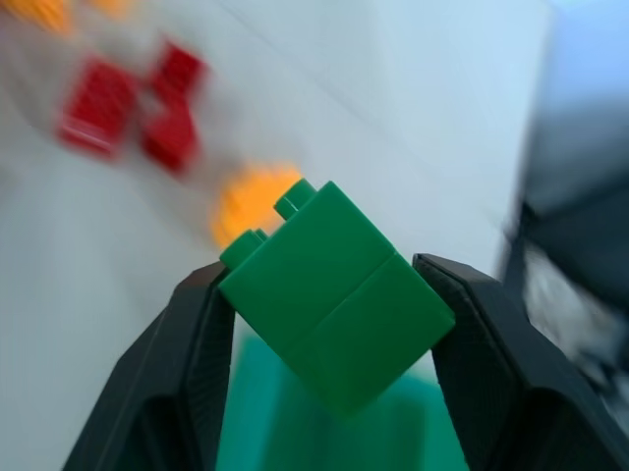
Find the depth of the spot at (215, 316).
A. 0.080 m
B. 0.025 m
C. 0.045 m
A.
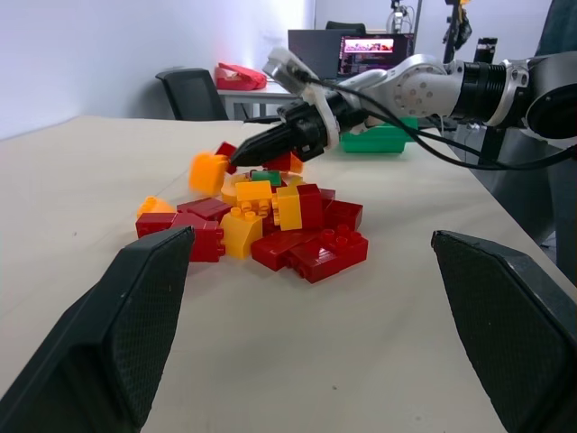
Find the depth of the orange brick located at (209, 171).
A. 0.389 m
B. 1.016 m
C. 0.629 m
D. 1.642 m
A.
